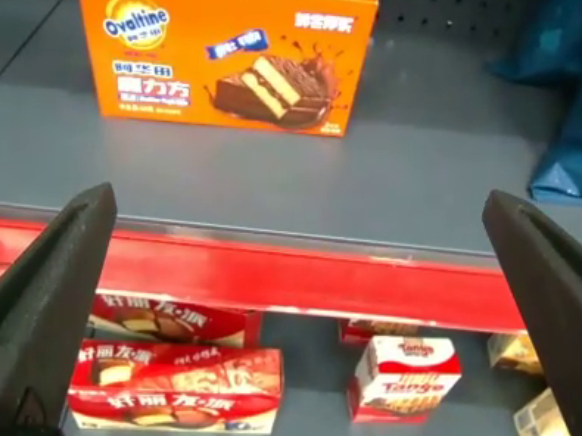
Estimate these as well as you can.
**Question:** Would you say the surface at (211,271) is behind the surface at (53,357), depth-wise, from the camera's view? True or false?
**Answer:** True

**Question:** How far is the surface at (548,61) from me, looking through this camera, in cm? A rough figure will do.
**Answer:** 43 cm

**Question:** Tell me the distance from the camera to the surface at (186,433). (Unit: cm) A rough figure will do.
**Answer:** 60 cm

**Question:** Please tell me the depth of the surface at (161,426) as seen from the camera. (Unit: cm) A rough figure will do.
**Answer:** 60 cm

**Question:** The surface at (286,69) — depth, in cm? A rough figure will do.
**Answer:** 32 cm

